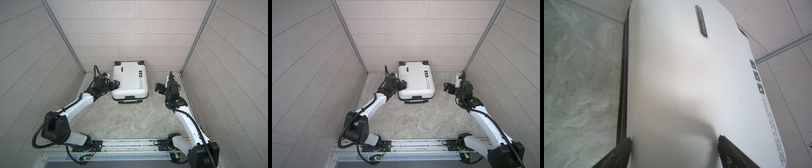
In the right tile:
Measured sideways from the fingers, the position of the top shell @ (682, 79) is 10 millimetres right.
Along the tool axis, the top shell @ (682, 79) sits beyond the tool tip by 32 millimetres.
